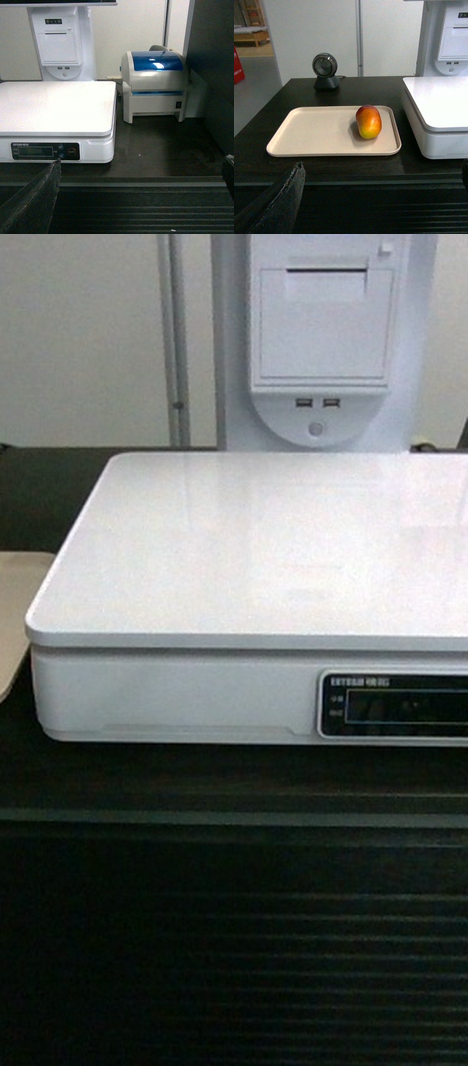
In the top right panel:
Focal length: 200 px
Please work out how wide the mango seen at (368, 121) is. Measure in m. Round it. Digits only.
0.06
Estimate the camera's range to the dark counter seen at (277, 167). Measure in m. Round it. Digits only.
0.40
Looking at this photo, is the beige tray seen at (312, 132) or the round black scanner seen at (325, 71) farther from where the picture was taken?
round black scanner
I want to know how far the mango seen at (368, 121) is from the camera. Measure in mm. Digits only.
448
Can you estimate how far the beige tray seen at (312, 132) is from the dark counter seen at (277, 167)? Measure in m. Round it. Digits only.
0.13
